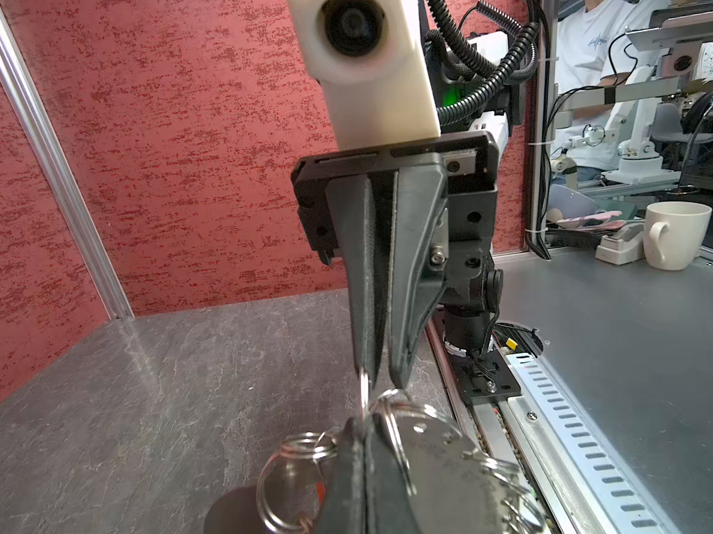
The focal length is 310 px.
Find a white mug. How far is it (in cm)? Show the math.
Pixel: (676, 221)
Endpoints: (673, 270), (679, 201)
Apparent size = √((679 - 673)² + (270 - 201)²) = 69 px
Actual size ≈ 11.6 cm
Depth = focal length · actual size / apparent size = 310 · 11.6 / 69 = 52.1 cm
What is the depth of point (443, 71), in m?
0.22
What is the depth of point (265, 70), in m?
0.62
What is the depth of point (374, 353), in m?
0.11
